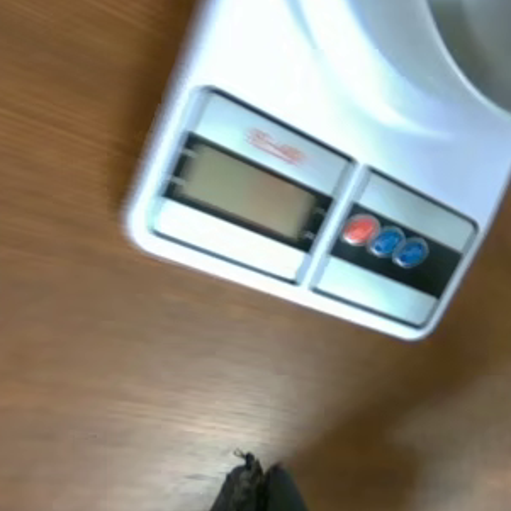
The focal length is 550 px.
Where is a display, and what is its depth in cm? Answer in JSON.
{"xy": [226, 184], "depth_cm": 20.3}
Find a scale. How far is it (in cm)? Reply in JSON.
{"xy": [325, 174], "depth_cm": 21.6}
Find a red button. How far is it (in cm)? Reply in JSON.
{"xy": [362, 226], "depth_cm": 23.1}
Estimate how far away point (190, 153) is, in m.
0.194
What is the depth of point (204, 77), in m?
0.186
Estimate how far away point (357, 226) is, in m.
0.230
